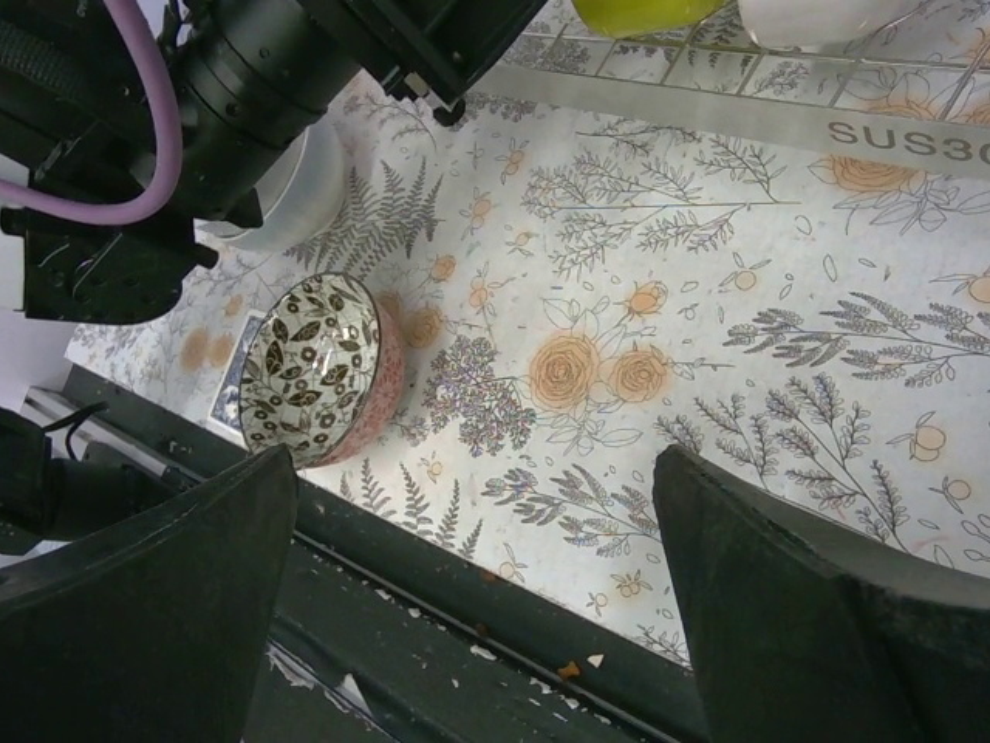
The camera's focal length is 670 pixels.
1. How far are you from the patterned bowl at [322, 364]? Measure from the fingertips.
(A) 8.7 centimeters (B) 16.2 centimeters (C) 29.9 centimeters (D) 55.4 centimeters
C
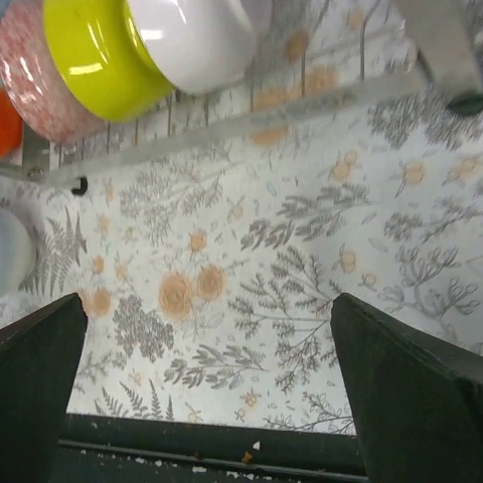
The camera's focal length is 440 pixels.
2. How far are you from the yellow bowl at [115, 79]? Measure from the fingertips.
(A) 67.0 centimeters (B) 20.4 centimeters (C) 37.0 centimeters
B
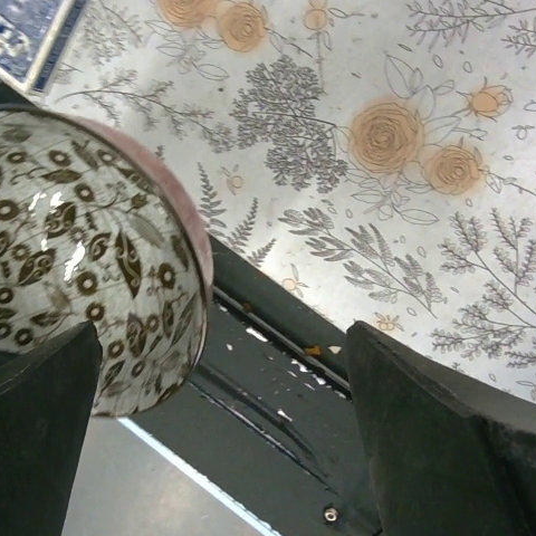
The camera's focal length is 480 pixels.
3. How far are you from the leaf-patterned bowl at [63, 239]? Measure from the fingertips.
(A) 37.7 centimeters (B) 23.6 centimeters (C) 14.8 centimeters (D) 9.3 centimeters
D
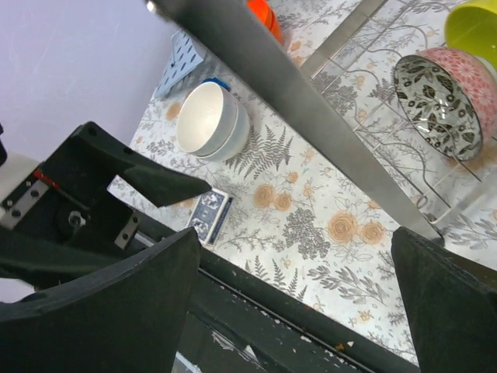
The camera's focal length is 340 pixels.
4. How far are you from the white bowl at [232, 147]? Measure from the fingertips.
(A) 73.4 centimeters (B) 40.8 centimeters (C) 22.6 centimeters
B
